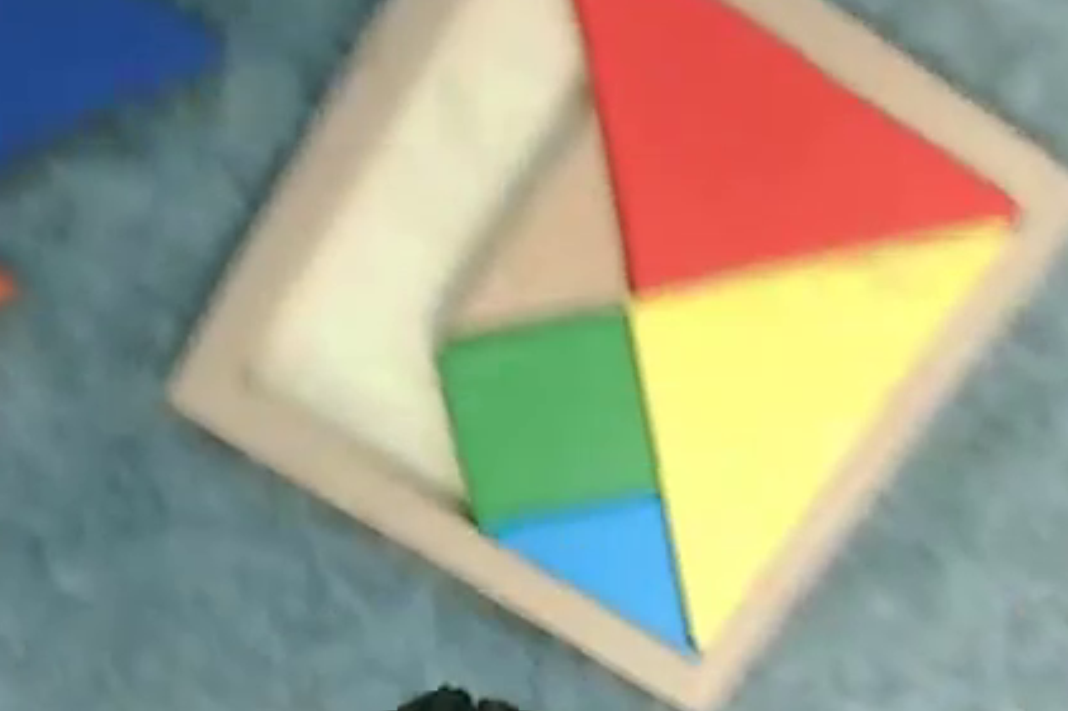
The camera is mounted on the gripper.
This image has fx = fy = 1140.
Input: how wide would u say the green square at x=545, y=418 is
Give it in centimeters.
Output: 3.4
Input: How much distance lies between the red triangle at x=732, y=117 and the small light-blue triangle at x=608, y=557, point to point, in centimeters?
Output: 8.2
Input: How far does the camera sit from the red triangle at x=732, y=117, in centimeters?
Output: 19.5
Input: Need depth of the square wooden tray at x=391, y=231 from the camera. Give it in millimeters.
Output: 207
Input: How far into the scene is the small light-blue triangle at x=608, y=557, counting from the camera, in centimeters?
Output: 21.7
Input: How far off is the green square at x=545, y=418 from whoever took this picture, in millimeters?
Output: 209
